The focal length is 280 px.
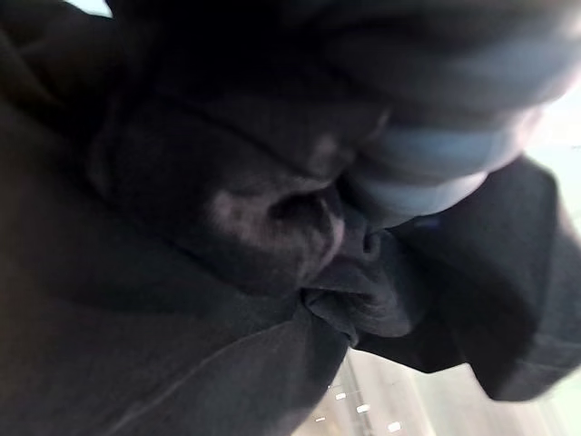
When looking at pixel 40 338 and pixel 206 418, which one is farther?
pixel 206 418

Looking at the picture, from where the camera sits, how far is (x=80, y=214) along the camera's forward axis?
0.237 feet

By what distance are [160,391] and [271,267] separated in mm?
45

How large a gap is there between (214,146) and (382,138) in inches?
1.62

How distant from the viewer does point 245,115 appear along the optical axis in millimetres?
67

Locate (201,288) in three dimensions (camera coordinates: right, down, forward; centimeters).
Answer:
(-2.8, 1.6, 8.3)

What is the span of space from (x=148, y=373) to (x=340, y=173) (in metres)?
0.077

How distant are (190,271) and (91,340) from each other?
28mm

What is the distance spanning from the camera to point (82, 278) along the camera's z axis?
0.231 feet

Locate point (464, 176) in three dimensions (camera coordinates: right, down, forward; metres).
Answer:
(0.046, -0.015, 0.078)

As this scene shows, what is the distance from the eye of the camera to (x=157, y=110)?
6.9 centimetres

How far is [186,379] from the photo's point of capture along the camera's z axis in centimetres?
8.5

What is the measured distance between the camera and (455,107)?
60 millimetres

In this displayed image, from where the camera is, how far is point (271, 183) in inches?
2.82

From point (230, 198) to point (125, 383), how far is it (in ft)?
0.178

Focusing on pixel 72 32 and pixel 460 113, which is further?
pixel 72 32

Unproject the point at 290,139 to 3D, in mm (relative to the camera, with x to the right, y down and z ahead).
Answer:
(-2, -22, 68)

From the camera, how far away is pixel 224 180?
0.226 ft

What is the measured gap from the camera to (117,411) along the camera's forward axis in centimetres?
6.9

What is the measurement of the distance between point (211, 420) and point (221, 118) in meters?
0.092

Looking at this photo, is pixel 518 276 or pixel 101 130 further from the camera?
pixel 518 276
